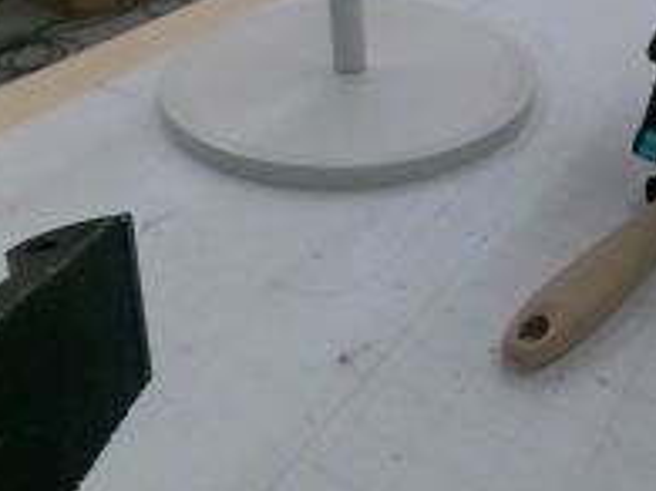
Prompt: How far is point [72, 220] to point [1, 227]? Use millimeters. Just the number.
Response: 29

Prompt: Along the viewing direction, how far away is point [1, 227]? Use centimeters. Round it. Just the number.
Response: 34

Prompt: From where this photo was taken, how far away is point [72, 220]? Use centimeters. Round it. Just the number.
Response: 34

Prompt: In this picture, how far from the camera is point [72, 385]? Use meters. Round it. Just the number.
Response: 0.08

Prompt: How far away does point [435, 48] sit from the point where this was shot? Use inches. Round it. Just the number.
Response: 17

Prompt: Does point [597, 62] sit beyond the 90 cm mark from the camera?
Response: no

